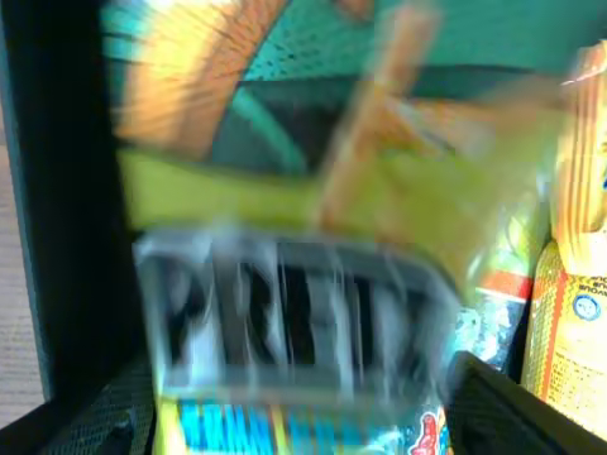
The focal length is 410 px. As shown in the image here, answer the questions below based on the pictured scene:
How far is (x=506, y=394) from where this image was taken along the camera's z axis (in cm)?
7.3

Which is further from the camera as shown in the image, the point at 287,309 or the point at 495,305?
the point at 495,305

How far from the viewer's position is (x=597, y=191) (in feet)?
0.382

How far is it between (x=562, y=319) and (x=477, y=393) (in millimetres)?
63

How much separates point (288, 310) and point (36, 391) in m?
0.141

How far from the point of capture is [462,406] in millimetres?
88

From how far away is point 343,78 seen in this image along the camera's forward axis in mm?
156

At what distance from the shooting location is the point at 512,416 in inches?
2.72

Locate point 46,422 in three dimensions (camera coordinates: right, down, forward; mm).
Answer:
(-39, 30, 61)

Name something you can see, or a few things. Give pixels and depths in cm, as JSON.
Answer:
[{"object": "blurred Pretz box", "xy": [294, 315], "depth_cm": 8.4}]

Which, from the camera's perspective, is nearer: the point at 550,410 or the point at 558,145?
the point at 550,410

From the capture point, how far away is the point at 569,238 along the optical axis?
12.0 cm

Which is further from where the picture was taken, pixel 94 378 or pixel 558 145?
pixel 558 145

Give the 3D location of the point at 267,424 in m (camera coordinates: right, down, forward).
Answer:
(-0.008, 0.041, 0.085)

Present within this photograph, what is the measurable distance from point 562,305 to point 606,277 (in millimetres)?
15

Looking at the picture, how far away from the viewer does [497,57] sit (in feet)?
0.478

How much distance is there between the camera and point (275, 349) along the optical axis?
0.084 meters
